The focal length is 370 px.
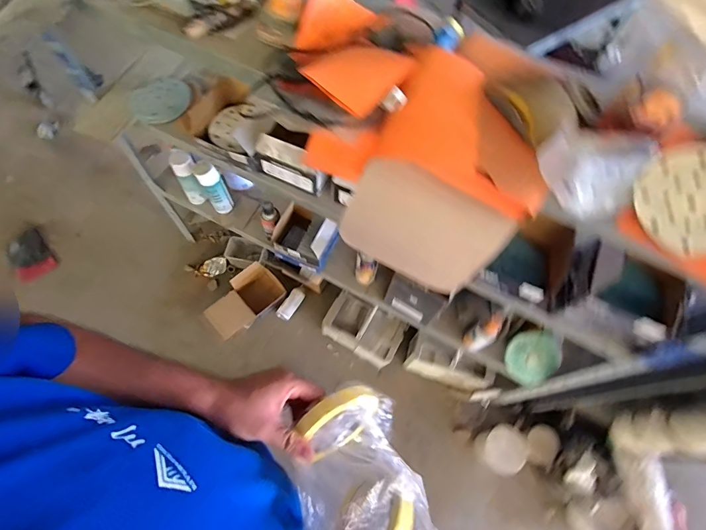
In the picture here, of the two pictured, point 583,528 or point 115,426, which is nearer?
point 115,426

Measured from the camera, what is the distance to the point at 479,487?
4.326 ft

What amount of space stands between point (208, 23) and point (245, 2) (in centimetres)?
7.7

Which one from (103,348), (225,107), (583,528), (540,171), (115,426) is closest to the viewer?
(115,426)

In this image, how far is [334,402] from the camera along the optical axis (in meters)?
0.39

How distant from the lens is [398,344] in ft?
4.43

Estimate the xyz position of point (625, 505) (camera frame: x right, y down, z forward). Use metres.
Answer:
(0.830, 0.733, 1.130)

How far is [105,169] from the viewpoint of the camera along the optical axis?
1.83 metres

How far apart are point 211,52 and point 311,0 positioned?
20.1 centimetres

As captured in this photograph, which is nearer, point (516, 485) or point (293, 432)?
point (293, 432)

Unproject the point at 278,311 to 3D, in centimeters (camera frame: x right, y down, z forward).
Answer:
(-30.2, 18.7, 150.6)

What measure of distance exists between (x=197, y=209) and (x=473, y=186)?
3.692 ft

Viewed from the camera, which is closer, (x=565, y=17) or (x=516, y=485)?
(x=516, y=485)

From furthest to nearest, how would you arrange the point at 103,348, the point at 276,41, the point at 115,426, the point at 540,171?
the point at 276,41
the point at 540,171
the point at 103,348
the point at 115,426

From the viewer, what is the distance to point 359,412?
1.291 feet

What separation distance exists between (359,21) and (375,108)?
19.4cm

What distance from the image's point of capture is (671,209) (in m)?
0.51

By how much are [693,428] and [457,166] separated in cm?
92.6

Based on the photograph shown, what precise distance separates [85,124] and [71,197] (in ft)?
3.38

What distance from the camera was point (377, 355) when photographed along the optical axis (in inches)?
53.03

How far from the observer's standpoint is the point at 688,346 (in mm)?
645

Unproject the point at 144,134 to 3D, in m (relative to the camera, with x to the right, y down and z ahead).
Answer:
(-1.042, -0.651, 1.858)

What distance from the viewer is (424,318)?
3.559 ft
